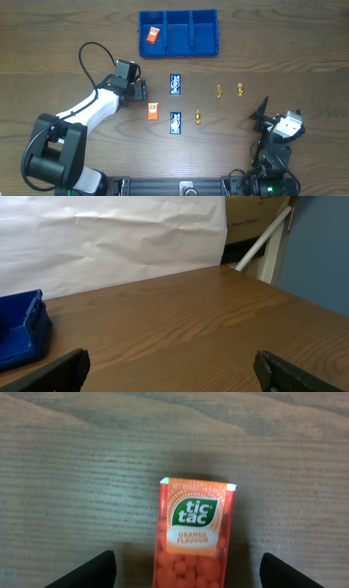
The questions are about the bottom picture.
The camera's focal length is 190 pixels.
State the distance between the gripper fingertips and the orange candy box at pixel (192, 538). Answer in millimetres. 17 mm
